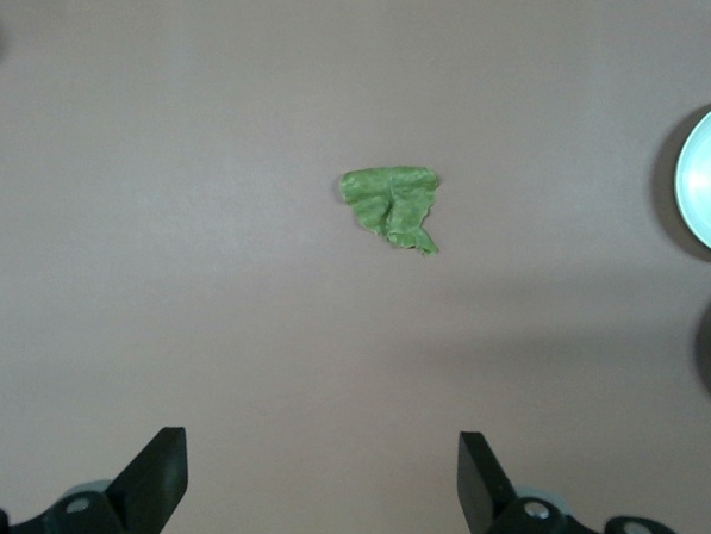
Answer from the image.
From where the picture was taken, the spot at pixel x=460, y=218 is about 58 cm away.
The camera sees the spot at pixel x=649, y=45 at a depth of 56 cm.
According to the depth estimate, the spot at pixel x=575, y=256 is 57 cm from the camera.
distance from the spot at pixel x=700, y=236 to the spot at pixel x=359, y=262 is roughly 41 cm
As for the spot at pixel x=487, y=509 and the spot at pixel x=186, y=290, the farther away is the spot at pixel x=186, y=290.
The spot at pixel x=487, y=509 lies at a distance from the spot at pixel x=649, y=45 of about 63 cm.
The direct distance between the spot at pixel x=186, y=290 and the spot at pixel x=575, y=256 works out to 49 cm.
